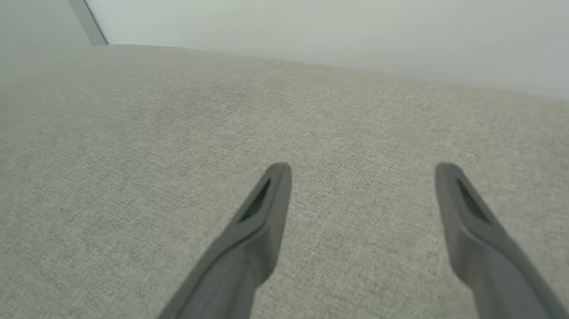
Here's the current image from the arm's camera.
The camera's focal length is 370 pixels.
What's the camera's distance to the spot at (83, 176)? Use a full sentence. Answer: From where the picture was taken, the spot at (83, 176) is about 11.1 inches away.
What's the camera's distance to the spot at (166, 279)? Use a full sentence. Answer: From where the picture was taken, the spot at (166, 279) is about 7.6 inches away.
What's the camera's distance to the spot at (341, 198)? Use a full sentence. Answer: From where the picture was taken, the spot at (341, 198) is about 8.3 inches away.
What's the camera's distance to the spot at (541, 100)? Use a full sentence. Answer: From where the picture was taken, the spot at (541, 100) is about 10.7 inches away.
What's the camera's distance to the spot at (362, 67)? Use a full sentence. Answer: From where the picture was taken, the spot at (362, 67) is about 21.7 inches away.
